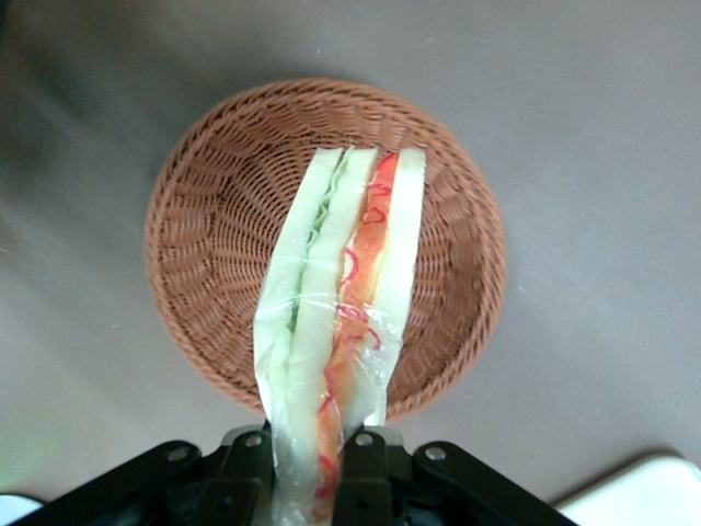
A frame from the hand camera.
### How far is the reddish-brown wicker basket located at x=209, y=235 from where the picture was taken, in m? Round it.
I'd estimate 0.39m.

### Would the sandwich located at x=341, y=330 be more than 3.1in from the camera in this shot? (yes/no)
yes

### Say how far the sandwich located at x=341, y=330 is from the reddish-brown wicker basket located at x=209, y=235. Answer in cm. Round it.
It's about 29cm.

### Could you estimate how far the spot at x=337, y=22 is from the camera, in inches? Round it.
13in from the camera.

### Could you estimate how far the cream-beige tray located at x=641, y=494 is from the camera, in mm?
Somewhere near 423mm.

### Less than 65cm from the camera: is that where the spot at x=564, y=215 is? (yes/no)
yes

